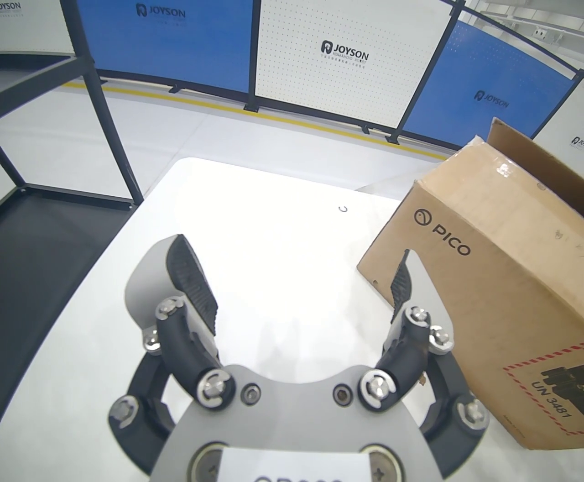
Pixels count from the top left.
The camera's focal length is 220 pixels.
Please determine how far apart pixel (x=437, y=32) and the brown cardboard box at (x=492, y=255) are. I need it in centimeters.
238.6
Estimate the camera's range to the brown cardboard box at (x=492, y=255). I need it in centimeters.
17.9
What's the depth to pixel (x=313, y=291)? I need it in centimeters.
30.2
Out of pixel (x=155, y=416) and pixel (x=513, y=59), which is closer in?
pixel (x=155, y=416)
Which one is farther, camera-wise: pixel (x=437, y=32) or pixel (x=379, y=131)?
pixel (x=379, y=131)
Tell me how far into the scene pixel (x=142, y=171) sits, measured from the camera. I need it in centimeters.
126.2
